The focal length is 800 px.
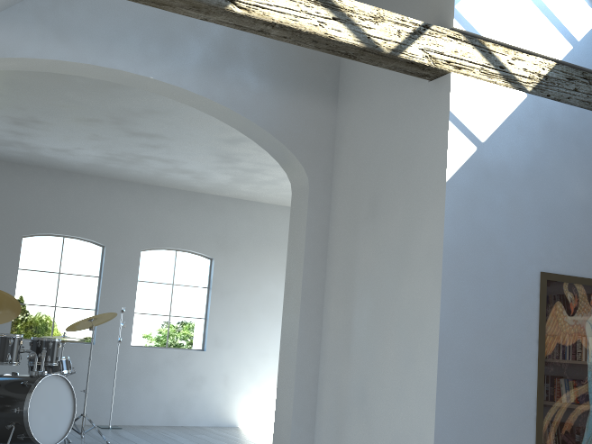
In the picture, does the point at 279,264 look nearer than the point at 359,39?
No

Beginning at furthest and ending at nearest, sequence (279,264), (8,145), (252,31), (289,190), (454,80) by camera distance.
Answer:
1. (279,264)
2. (289,190)
3. (8,145)
4. (454,80)
5. (252,31)

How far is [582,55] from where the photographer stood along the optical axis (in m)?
4.69

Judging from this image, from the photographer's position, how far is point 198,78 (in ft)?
16.3

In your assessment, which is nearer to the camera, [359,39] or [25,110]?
[359,39]

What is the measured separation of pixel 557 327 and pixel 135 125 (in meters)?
4.37

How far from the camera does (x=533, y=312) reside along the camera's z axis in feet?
14.2

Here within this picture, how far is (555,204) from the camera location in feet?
14.7

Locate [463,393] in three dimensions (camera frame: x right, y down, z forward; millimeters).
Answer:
(858, 877, 4052)

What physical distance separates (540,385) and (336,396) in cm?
125

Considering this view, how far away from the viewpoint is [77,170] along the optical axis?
9.58 m

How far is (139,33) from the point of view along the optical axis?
483 cm

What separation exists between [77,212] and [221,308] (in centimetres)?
215

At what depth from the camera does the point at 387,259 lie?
457 cm

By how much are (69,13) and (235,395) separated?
6.62 meters

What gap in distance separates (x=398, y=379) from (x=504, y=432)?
2.01 ft

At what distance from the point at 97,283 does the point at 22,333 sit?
3.33 feet

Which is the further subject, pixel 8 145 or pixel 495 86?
pixel 8 145

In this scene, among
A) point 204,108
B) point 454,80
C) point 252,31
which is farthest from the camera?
point 204,108

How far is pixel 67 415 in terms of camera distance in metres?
7.32

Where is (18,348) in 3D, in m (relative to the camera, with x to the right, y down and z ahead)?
(-2.41, 1.11, 7.09)

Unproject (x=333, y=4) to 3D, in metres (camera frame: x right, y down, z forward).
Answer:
(0.19, -1.08, 3.97)

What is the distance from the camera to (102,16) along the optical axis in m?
4.74
